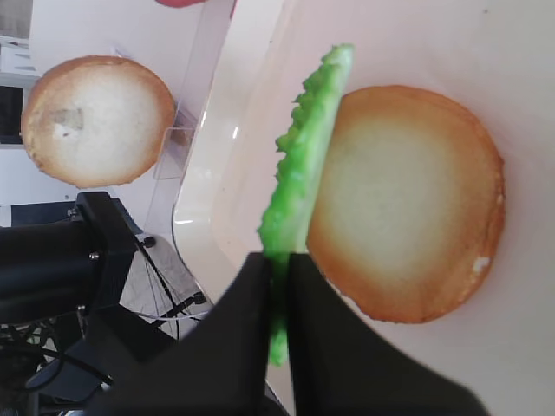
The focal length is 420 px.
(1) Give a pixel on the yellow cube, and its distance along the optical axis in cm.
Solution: I can't find the yellow cube in this picture.
(2) I need to know if the frilly green lettuce leaf at 304,156 is closer than 20 cm to the camera.
Solution: Yes.
